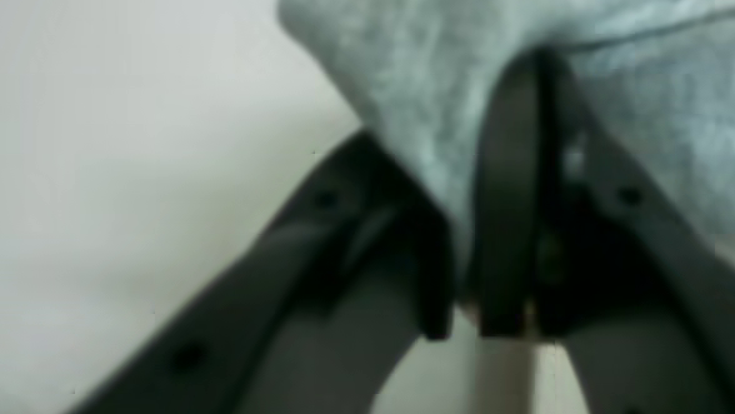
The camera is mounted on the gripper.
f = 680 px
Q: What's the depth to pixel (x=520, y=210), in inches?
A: around 3.6 in
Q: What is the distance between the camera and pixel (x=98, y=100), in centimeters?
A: around 52.3 cm
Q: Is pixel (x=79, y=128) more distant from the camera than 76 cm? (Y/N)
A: N
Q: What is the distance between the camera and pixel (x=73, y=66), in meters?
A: around 0.514 m
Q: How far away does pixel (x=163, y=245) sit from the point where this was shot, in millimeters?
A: around 542 mm
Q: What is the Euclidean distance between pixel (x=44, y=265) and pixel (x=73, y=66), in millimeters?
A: around 138 mm
